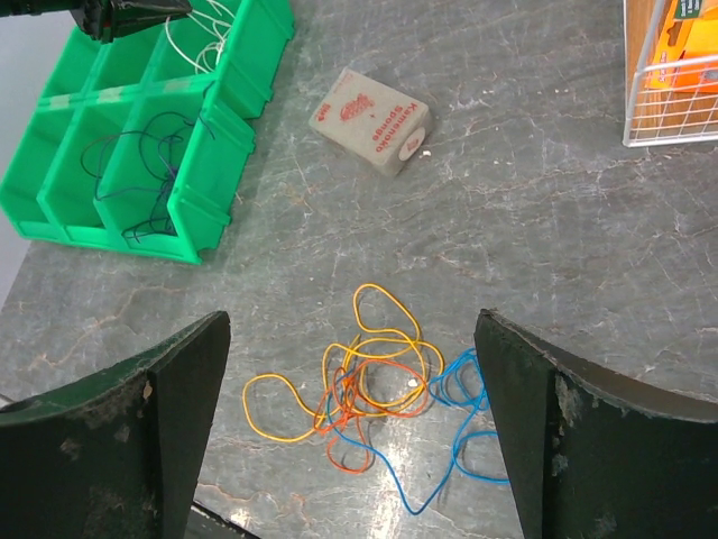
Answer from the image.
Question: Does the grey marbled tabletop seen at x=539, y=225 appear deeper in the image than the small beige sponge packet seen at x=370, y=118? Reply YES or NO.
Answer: NO

